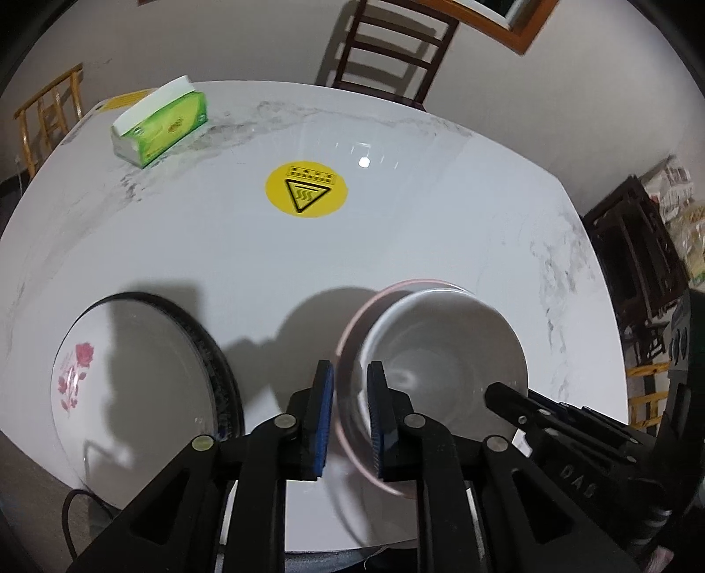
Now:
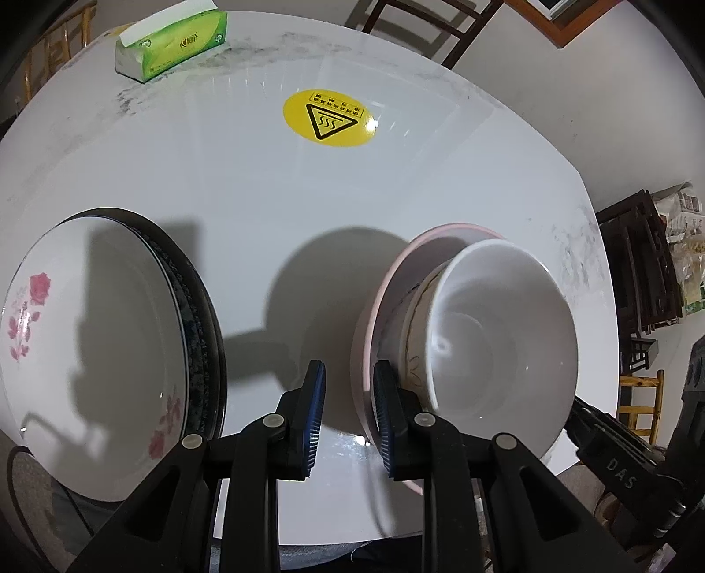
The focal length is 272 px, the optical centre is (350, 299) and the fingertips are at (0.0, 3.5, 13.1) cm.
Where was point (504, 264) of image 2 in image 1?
[444, 305]
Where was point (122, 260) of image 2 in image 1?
[149, 328]
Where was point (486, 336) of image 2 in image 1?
[444, 364]
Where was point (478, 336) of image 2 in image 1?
[438, 366]
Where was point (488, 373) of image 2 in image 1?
[449, 396]
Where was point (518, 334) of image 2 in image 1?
[472, 360]
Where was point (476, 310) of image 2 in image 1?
[432, 343]
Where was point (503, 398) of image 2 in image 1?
[466, 417]
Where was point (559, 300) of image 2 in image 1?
[501, 328]
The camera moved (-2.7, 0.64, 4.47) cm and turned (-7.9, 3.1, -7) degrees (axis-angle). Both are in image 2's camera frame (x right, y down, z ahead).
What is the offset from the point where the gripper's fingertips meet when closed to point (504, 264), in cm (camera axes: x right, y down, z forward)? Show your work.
Match in image 1: (444, 305)
Lens distortion: too large to triangulate
Depth ≈ 13.0 cm
Right of the camera ≈ 8.4 cm
Down from the camera ≈ -1.9 cm
From the fingertips = (right, down, depth) - fingertips = (8.4, -1.9, 13.0) - (0.0, 3.5, 13.1) = (8.4, -5.4, -0.1) cm
Is that point where the fingertips would close? no
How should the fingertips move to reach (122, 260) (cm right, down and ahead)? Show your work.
Match in image 1: (149, 328)
Lens distortion: too large to triangulate
Depth ≈ 11.7 cm
Right of the camera ≈ -13.5 cm
Down from the camera ≈ -2.3 cm
From the fingertips = (right, down, depth) - fingertips = (-13.5, -2.3, 11.7) - (0.0, 3.5, 13.1) = (-13.5, -5.8, -1.4) cm
Is that point where the fingertips would close? no
